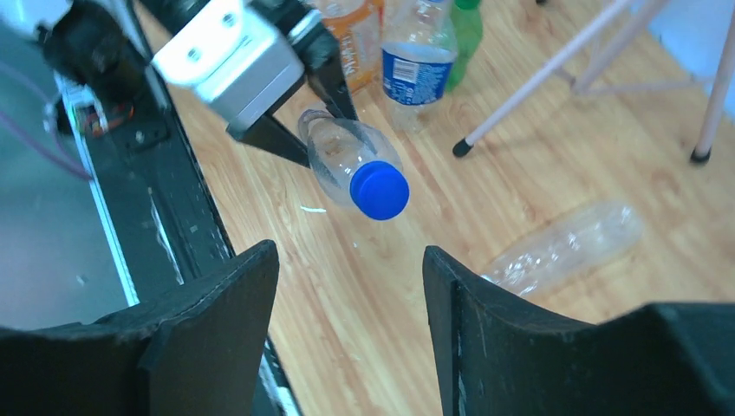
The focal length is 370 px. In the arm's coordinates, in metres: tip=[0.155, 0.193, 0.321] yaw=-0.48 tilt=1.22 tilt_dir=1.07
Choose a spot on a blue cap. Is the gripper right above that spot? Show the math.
Blue cap: pixel (379, 185)
Going straight down, the gripper lands at: (348, 308)
Offset right in the picture ≈ 0.016 m
Offset up in the picture ≈ 0.043 m
Picture right, in the arm's axes = (cos(yaw), sin(yaw)) = (cos(-0.48), sin(-0.48)) = (0.887, -0.462)
Picture up, in the arm's axes = (-sin(yaw), cos(yaw)) = (0.462, 0.887)
Move = offset right × picture right + offset up × picture up = 0.016 × (0.887, -0.462) + 0.043 × (0.462, 0.887) = (0.034, 0.031) m
Target = tip + move = (0.155, 0.193) + (0.034, 0.031) = (0.189, 0.224) m
Distance to move = √(0.034² + 0.031²) = 0.046 m
Lined up (within 0.02 m)? 0.046 ≥ 0.02, so no
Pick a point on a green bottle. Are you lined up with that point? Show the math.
Green bottle: pixel (465, 16)
Going straight down, the gripper lands at: (348, 308)
Offset right in the picture ≈ 0.129 m
Offset up in the picture ≈ 0.308 m
Picture right, in the arm's axes = (cos(yaw), sin(yaw)) = (cos(-0.48), sin(-0.48)) = (0.887, -0.462)
Picture up, in the arm's axes = (-sin(yaw), cos(yaw)) = (0.462, 0.887)
Move = offset right × picture right + offset up × picture up = 0.129 × (0.887, -0.462) + 0.308 × (0.462, 0.887) = (0.257, 0.214) m
Target = tip + move = (0.155, 0.193) + (0.257, 0.214) = (0.412, 0.407) m
Distance to move = √(0.257² + 0.214²) = 0.334 m
Lined up (within 0.02 m)? 0.334 ≥ 0.02, so no
